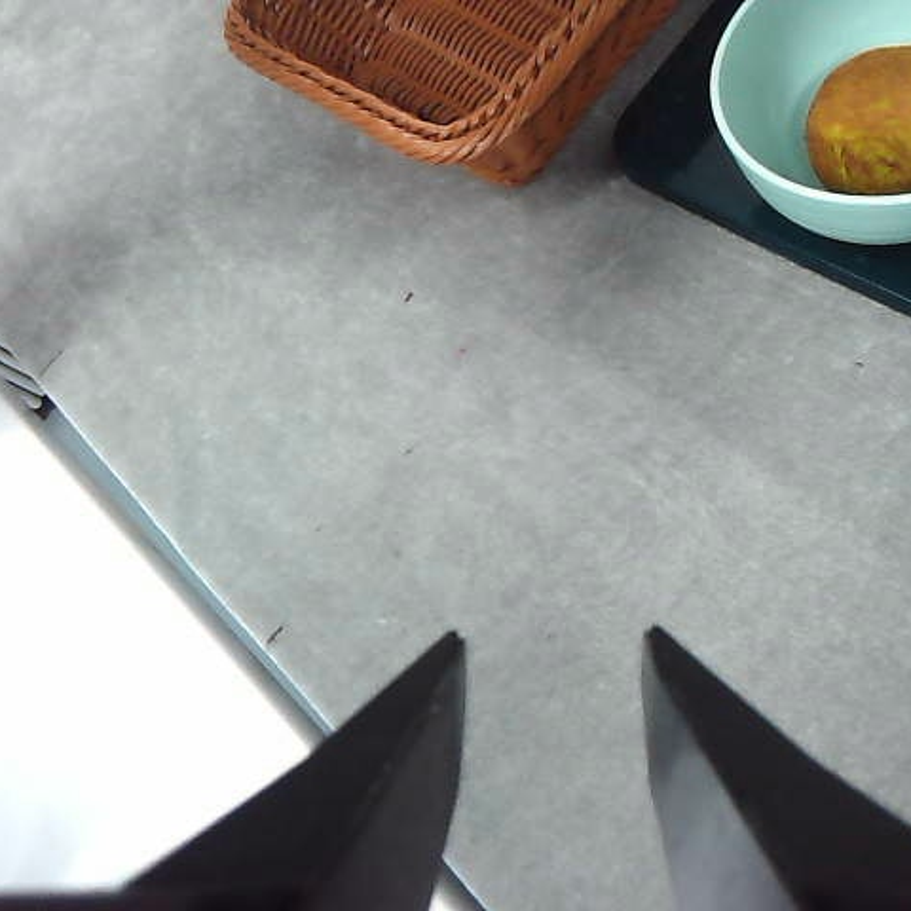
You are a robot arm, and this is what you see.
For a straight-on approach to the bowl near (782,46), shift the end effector 0.087 meters to the right and 0.098 meters up.
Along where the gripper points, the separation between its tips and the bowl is 0.252 meters.
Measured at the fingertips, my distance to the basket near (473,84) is 0.359 meters.
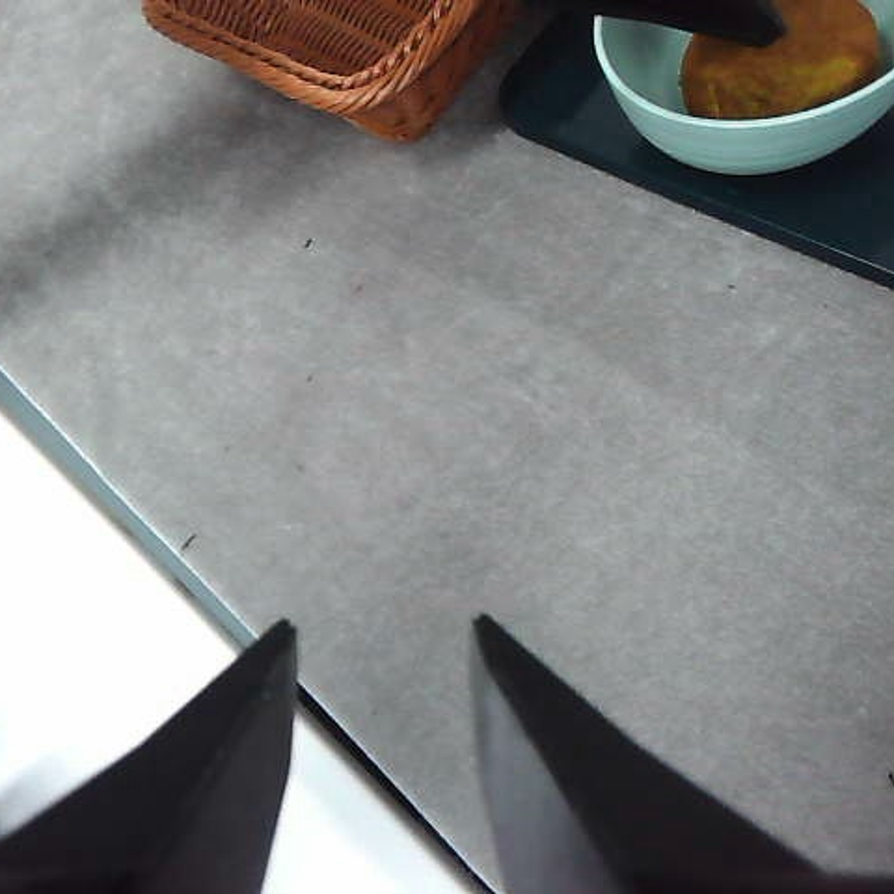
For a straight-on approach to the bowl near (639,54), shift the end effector 0.104 meters to the right and 0.096 meters up.
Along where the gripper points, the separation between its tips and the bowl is 0.270 meters.
